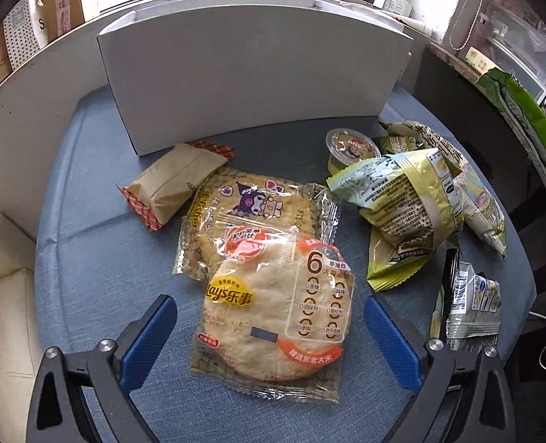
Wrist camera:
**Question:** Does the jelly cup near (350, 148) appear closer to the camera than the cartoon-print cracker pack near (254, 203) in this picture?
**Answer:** no

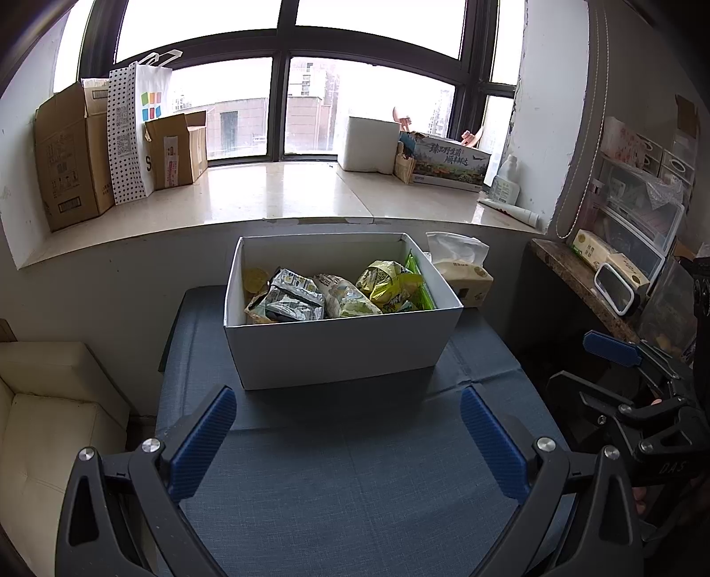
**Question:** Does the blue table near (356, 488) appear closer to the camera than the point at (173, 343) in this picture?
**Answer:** yes

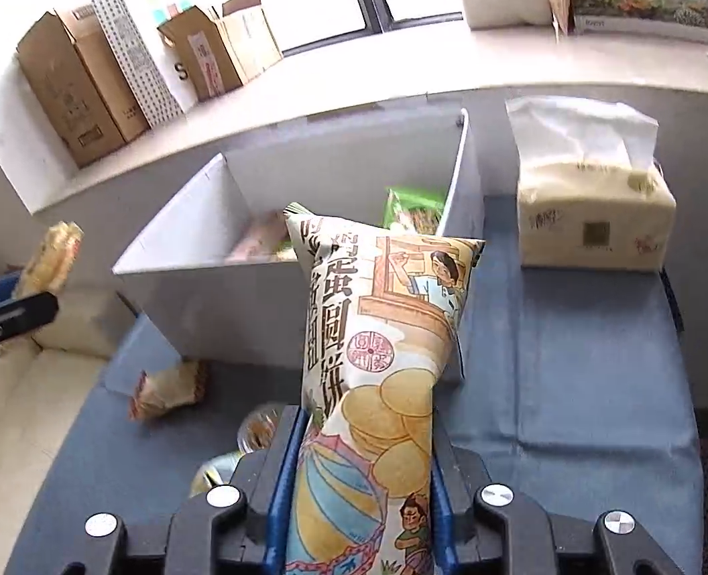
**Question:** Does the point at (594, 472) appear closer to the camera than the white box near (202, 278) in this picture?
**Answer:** yes

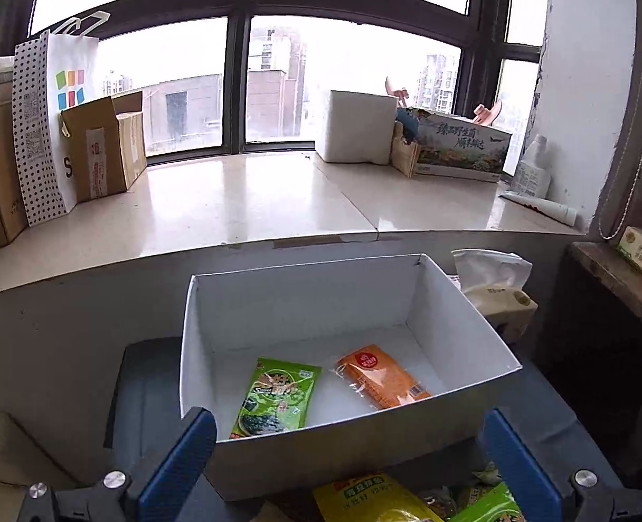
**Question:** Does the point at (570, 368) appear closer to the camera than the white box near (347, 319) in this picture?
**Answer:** no

